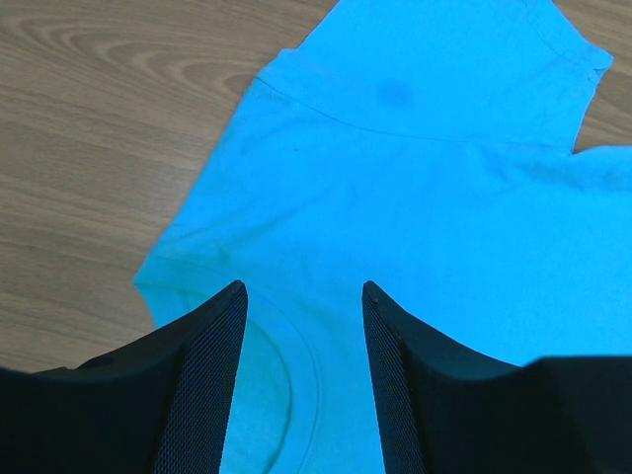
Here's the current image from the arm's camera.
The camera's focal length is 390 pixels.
the spot at pixel column 102, row 138 depth from viewpoint (inches):
9.0
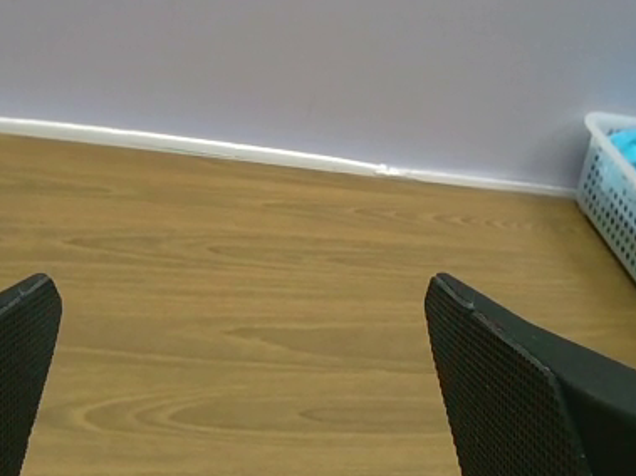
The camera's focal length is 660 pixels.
the spot at pixel column 588, row 352 depth from viewpoint (inches):
4.0
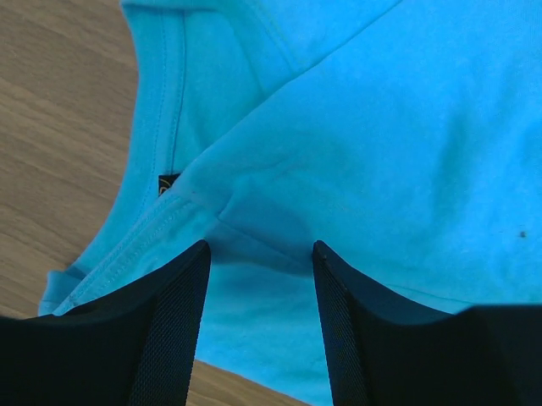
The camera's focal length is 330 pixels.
the spot at pixel column 219, row 289 depth from viewpoint (inches):
6.6
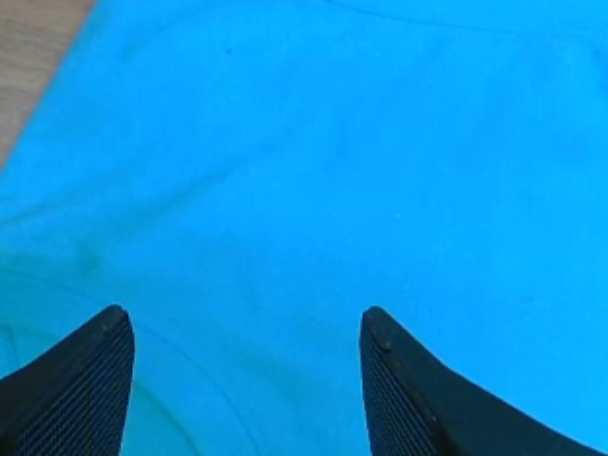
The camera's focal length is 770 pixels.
the spot at pixel column 314, row 357 depth from viewpoint (inches):
9.6
